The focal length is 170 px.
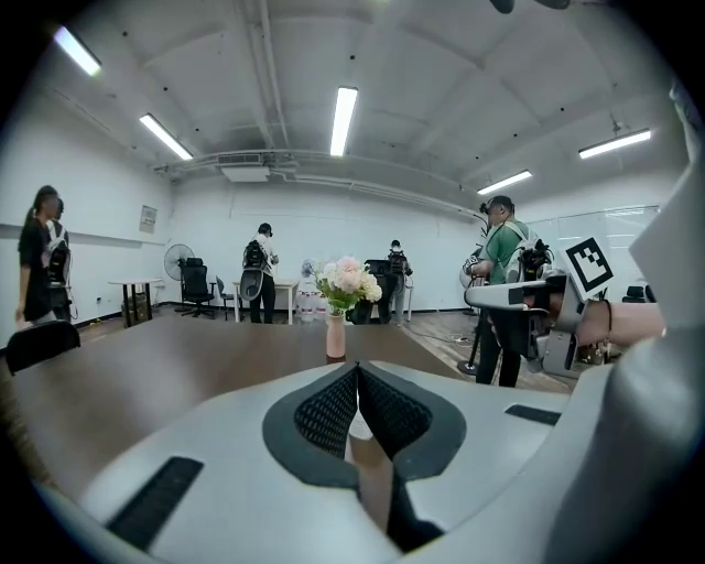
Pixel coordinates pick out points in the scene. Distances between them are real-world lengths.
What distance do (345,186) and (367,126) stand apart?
1.194 m

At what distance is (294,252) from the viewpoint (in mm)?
3144

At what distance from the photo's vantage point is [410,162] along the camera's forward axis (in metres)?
3.248

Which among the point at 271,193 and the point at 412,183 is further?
the point at 412,183

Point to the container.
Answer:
(358, 426)

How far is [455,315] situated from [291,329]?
411.4 centimetres

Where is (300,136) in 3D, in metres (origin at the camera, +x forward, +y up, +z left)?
(2.356, 2.592, 0.950)

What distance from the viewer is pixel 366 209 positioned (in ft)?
11.157

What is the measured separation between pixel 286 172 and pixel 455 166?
3.723 meters

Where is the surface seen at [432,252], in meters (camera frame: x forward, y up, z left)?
(3.785, 0.666, -1.920)

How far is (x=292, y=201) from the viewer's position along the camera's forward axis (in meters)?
3.075

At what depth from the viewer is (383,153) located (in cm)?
305.3

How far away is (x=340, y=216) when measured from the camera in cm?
329.6

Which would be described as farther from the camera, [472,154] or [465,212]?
[465,212]

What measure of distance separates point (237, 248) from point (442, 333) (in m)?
4.090

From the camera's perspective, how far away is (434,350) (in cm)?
188.9

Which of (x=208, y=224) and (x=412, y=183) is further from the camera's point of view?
(x=412, y=183)

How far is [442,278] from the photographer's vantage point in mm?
3876
